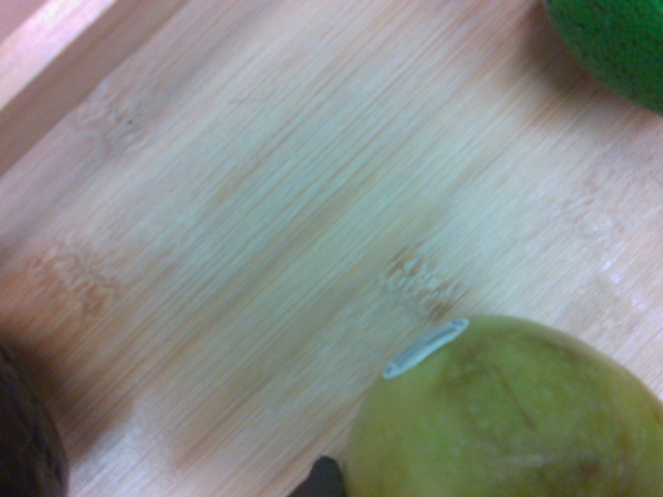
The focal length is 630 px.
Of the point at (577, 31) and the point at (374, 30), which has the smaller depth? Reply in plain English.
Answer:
Going with the point at (577, 31).
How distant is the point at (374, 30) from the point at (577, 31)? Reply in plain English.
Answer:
Best guess: 1.8 inches.
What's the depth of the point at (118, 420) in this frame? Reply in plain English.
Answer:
Looks like 5.6 inches.
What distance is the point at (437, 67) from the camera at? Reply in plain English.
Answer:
It's roughly 5.8 inches from the lens.
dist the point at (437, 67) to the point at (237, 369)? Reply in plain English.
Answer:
About 3.3 inches.
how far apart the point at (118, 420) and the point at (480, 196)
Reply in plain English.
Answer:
Just about 3.9 inches.
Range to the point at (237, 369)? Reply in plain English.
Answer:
Roughly 5.7 inches from the viewpoint.
